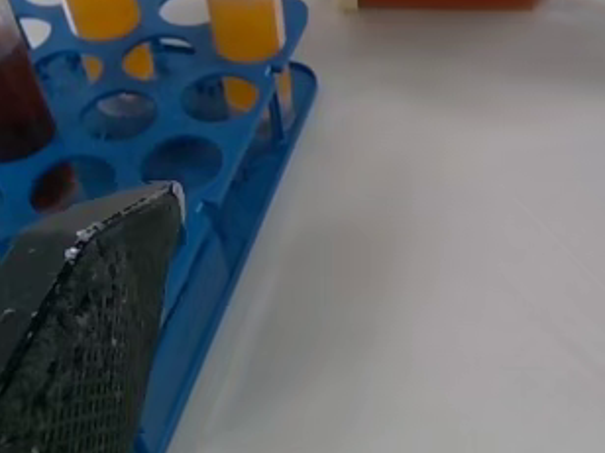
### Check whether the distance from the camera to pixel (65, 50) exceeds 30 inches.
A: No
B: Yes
A: No

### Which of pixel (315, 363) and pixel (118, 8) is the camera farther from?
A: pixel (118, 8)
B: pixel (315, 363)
A: pixel (118, 8)

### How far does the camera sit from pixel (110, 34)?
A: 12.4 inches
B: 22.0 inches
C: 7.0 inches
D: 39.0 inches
A: 12.4 inches

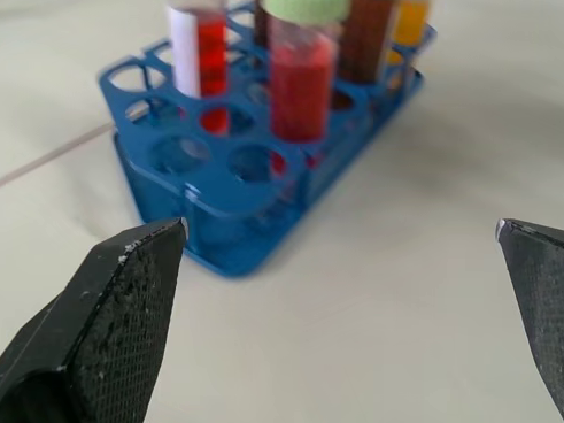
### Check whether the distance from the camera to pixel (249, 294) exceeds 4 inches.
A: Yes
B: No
A: Yes

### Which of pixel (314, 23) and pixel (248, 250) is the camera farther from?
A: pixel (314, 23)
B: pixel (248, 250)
B: pixel (248, 250)

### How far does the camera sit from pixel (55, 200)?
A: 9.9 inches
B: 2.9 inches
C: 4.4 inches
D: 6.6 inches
A: 9.9 inches

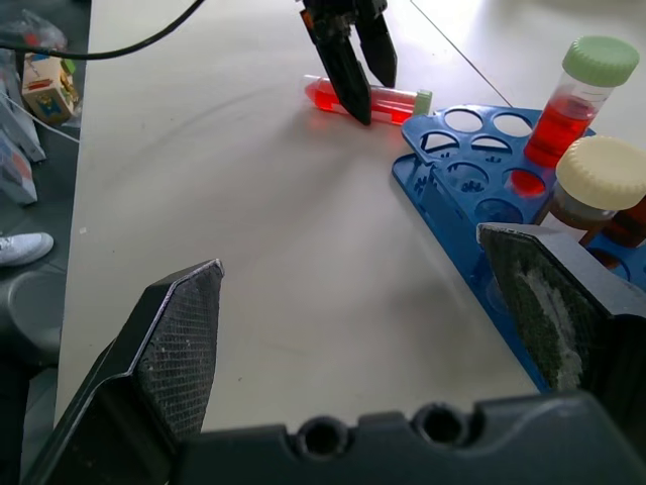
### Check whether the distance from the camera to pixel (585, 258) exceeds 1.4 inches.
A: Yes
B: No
A: Yes

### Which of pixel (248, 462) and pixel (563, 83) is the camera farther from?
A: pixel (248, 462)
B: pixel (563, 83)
B: pixel (563, 83)

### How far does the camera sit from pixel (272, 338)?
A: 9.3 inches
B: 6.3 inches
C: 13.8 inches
A: 9.3 inches

